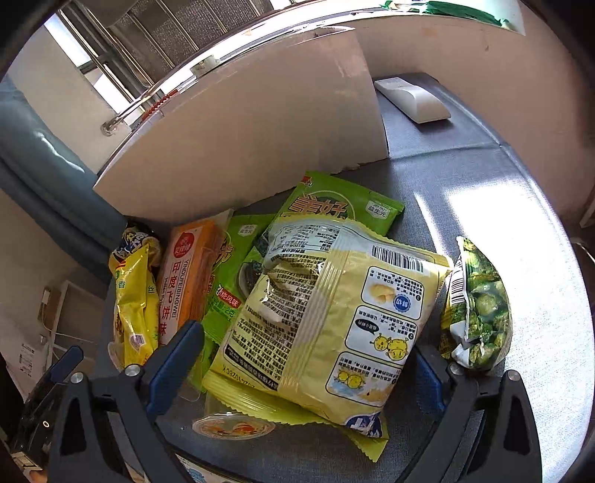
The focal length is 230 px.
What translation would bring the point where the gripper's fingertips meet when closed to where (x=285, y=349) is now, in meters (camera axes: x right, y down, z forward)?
(-0.004, 0.001, -0.043)

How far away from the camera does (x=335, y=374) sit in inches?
2.92

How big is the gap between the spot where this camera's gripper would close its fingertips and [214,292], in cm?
6.7

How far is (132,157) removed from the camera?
153 millimetres

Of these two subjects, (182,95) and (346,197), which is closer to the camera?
(346,197)

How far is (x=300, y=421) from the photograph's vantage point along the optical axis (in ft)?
0.264

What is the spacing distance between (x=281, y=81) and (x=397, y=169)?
11.7 centimetres

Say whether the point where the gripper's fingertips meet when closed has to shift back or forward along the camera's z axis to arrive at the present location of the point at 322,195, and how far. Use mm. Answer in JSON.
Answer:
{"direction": "forward", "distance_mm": 26}

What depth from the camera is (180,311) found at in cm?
15.1

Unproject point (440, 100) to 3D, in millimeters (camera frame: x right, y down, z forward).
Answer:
(191, -204, 198)

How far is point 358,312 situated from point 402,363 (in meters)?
0.027

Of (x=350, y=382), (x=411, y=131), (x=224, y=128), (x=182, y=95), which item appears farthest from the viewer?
(x=182, y=95)

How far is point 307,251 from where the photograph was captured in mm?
101

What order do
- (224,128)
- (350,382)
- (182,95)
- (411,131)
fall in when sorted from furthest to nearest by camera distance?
1. (182,95)
2. (411,131)
3. (224,128)
4. (350,382)

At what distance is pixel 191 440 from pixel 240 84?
0.265 m

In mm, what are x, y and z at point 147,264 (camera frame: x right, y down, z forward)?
(-124, 7, 166)

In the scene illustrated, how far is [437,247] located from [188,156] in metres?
0.201

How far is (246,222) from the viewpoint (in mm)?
187

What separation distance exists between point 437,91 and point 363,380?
1.173ft

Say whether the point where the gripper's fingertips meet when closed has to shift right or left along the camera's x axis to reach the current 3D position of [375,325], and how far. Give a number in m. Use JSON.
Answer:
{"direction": "right", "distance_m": 0.029}

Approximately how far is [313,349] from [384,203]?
0.382 ft

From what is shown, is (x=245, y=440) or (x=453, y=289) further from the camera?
(x=245, y=440)

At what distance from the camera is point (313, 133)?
160 mm

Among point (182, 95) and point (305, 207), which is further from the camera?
point (182, 95)

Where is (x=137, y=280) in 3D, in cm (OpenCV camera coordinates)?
(-12.4, 1.9, 15.1)

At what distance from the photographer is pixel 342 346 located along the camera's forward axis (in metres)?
0.077

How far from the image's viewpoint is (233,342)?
0.101 meters
